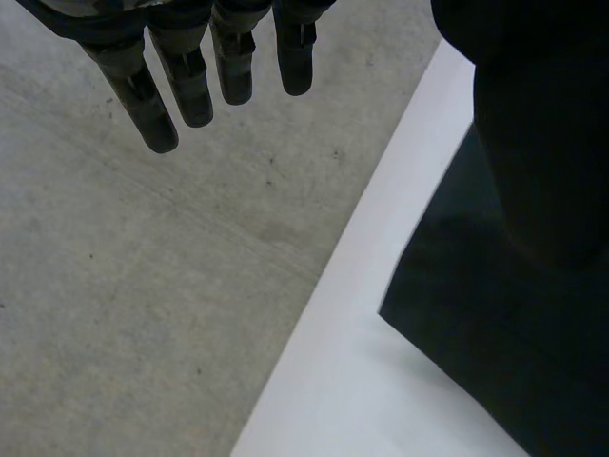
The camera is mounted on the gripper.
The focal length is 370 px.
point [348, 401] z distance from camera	0.316 metres.
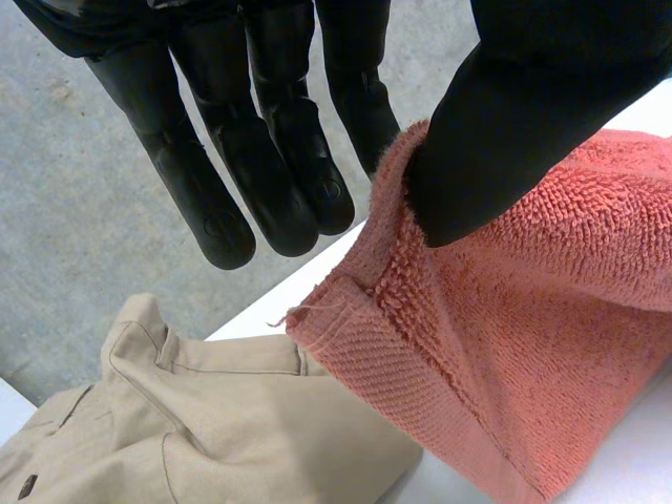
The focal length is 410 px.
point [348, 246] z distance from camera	0.686 metres.
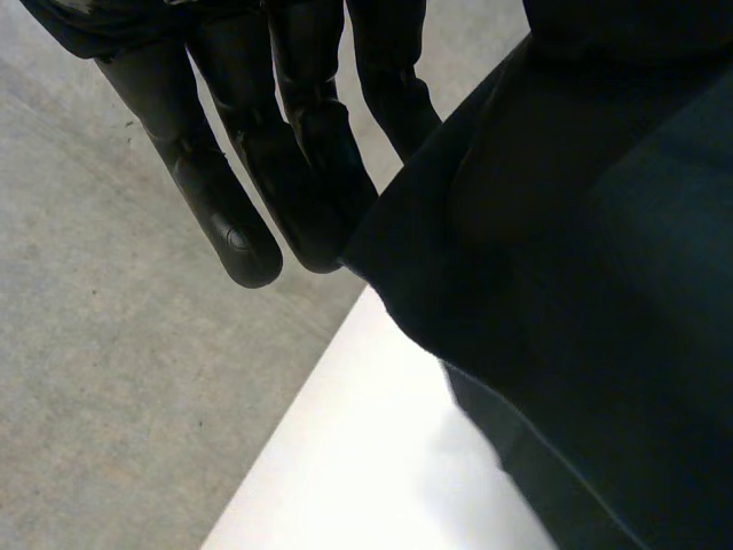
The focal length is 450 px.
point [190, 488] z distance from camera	0.626 metres.
